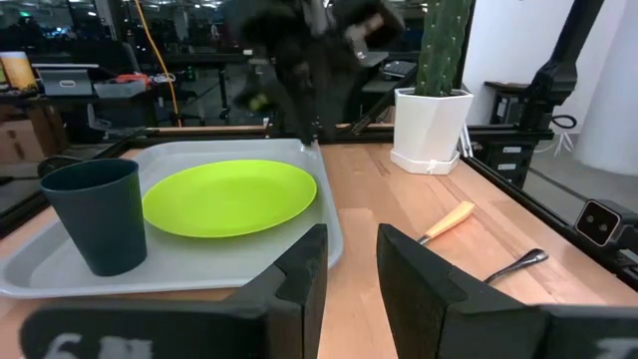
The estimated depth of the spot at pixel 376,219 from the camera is 43.8 centimetres.
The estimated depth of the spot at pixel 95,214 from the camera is 29.6 centimetres.
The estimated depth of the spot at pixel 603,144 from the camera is 213.2 centimetres.
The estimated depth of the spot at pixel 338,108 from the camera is 29.6 centimetres.
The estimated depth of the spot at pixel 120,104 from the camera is 183.5 centimetres.
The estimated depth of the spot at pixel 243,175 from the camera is 56.4 centimetres.
